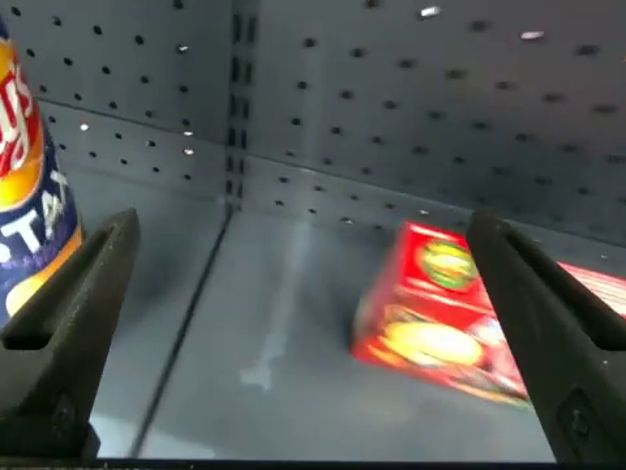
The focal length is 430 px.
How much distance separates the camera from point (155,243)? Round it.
Approximately 30 cm.

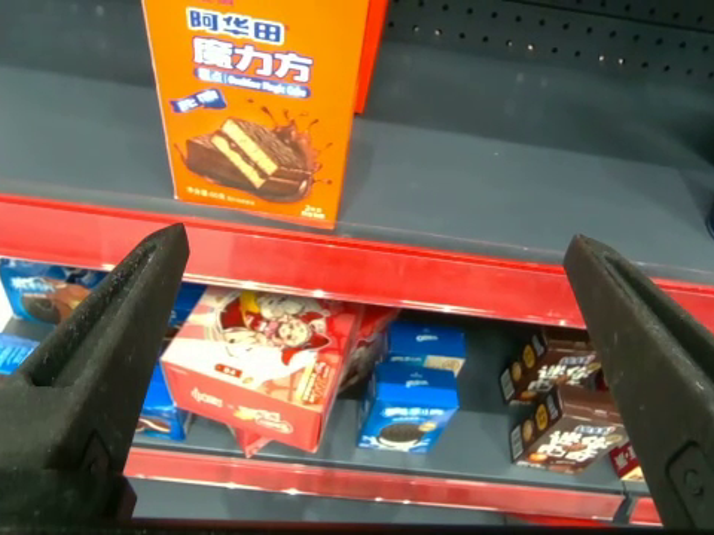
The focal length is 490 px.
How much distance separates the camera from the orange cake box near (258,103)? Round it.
Approximately 24 cm.

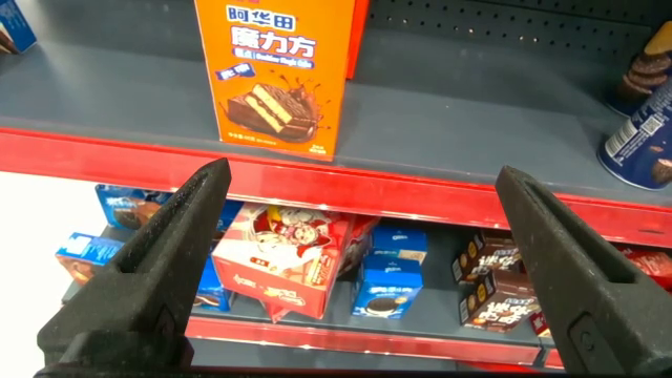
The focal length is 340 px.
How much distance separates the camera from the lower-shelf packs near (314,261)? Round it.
Approximately 43 cm.

